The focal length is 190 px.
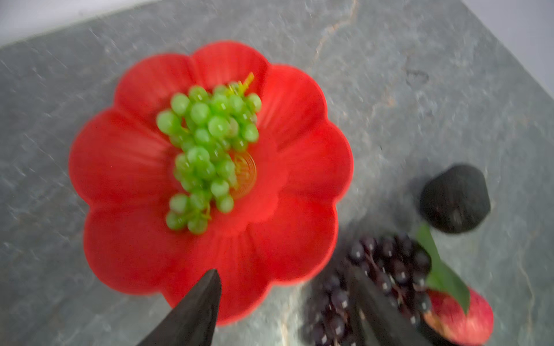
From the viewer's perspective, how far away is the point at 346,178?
19.6 cm

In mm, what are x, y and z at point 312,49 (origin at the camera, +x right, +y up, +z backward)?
(52, 176, -304)

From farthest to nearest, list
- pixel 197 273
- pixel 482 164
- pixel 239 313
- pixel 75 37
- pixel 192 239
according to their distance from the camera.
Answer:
pixel 482 164 → pixel 75 37 → pixel 192 239 → pixel 197 273 → pixel 239 313

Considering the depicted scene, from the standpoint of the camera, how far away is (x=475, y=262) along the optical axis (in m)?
0.249

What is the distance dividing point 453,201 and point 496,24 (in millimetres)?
413

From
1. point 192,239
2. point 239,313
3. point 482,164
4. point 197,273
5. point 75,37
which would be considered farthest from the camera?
point 482,164

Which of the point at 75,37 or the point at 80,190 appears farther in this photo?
the point at 75,37

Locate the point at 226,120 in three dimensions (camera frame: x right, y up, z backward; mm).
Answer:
(-48, 43, -179)

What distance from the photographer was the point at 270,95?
0.232 m

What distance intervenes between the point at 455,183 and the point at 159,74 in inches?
13.59

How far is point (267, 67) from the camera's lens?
0.221m

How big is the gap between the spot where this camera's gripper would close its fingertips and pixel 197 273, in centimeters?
11.4

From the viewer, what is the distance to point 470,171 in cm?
22.5

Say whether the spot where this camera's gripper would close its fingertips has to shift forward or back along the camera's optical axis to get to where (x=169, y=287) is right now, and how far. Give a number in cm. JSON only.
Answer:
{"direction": "forward", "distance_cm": 6.3}

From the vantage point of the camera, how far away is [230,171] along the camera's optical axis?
0.643ft

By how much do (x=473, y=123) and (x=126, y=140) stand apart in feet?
1.581

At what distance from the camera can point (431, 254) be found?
0.179 meters

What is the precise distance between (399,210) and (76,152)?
0.347 meters

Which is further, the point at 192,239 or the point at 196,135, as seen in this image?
the point at 192,239

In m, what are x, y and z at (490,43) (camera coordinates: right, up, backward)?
(0.412, 0.232, -0.378)

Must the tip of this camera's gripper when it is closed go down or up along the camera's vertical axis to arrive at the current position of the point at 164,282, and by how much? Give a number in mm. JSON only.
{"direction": "down", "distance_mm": 35}

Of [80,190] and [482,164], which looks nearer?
[80,190]

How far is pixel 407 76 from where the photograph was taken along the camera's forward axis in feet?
1.046

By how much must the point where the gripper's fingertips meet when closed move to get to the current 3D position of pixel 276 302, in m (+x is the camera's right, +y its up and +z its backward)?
(-0.002, -0.079, -0.111)

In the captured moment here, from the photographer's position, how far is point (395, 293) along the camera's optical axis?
0.182m

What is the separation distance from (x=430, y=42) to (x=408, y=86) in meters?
0.117

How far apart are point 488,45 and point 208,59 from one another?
52.1 cm
